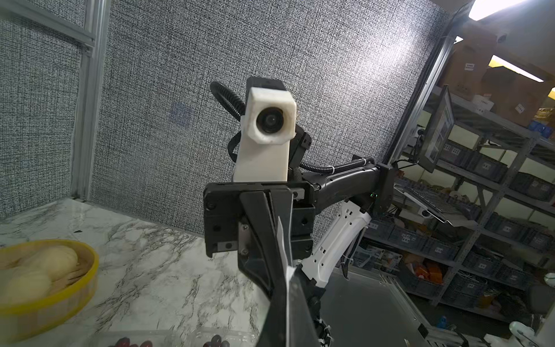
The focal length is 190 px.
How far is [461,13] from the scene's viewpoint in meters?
0.572

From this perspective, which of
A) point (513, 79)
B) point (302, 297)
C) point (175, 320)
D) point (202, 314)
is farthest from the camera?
point (513, 79)

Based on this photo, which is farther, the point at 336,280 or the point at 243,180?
the point at 336,280

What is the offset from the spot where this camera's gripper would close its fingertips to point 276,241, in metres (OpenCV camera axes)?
(-0.004, -0.015, 0.017)

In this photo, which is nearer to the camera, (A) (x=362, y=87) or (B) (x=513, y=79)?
(A) (x=362, y=87)

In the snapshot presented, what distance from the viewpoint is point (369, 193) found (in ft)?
1.405

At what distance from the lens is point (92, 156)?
640mm

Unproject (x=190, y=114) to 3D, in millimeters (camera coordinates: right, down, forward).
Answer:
(-308, -193, 635)

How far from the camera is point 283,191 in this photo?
14.4cm

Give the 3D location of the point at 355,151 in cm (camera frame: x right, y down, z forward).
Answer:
(26.1, -8.6, 70.5)

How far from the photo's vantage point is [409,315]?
2.270 feet

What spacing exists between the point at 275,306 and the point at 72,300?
481 mm

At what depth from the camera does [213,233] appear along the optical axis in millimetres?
149

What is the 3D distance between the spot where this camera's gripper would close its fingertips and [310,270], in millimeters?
381

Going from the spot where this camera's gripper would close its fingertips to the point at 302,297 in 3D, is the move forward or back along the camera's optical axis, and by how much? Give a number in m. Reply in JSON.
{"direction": "back", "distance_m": 0.020}

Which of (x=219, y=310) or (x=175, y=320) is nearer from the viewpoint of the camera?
(x=175, y=320)

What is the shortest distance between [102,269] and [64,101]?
0.450 m

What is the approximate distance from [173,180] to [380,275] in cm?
92.3

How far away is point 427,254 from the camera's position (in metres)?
2.070

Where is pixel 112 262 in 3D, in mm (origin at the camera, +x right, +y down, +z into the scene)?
(-417, 193, 467)

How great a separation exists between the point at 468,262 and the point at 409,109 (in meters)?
2.404

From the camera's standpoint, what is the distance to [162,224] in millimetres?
644

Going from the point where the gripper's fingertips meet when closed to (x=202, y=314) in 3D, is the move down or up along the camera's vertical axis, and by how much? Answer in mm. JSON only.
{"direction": "down", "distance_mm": 240}

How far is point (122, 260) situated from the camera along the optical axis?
1.580 ft

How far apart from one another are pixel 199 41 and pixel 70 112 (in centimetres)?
41.9

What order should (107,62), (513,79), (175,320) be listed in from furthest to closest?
(513,79) > (107,62) > (175,320)

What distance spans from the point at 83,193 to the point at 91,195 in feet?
0.115
